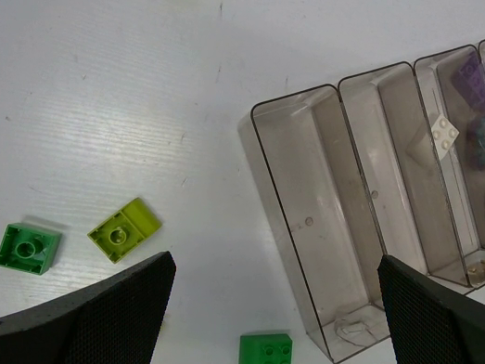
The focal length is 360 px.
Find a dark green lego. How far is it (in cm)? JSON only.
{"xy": [264, 353], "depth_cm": 33.3}
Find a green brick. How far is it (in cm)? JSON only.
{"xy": [27, 248], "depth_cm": 28.1}
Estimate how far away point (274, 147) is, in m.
0.347
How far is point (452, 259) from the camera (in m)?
0.365
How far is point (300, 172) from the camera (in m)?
0.357
